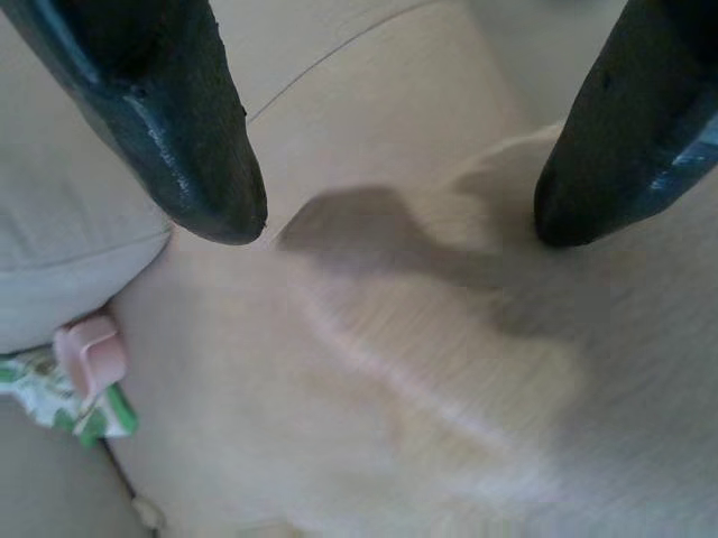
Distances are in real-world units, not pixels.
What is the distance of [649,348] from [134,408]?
0.52m

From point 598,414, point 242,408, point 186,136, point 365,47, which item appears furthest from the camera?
point 242,408

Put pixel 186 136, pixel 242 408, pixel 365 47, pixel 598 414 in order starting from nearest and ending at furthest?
pixel 186 136 → pixel 598 414 → pixel 365 47 → pixel 242 408

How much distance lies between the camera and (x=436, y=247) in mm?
98

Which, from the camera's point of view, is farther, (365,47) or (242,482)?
(242,482)

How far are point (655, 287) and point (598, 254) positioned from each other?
1.2cm

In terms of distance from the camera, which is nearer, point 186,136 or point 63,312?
point 186,136

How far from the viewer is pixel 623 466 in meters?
0.09

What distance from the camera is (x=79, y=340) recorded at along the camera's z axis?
16.72 inches

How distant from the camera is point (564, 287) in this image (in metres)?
0.09

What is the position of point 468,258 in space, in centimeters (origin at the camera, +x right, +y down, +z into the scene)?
(2.3, -0.4, 9.6)

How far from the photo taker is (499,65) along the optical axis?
23.6 cm

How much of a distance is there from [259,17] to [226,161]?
0.21 meters

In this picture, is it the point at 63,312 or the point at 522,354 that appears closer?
the point at 522,354

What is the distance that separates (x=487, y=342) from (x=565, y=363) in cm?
1.5

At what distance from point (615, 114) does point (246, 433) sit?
0.36 metres

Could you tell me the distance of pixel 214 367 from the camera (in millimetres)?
366

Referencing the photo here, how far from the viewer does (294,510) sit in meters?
0.36

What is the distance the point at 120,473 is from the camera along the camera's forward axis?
0.63 m

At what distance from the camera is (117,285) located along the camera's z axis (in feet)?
1.26

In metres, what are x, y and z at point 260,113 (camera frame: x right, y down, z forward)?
(-0.056, -0.093, 0.255)

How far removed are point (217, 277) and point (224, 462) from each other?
7.42 inches

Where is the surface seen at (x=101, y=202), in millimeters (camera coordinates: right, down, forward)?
(-178, -52, 310)
